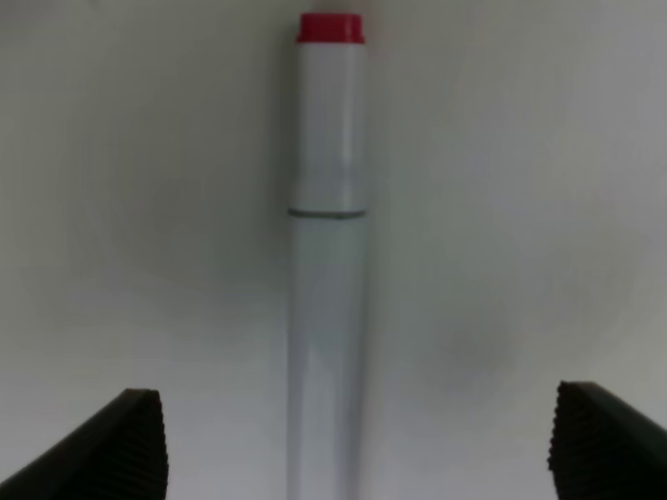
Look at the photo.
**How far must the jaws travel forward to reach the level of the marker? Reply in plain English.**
Estimated 2.2 cm.

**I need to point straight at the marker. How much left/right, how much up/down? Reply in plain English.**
Shift 0.5 cm left and 3.4 cm up.

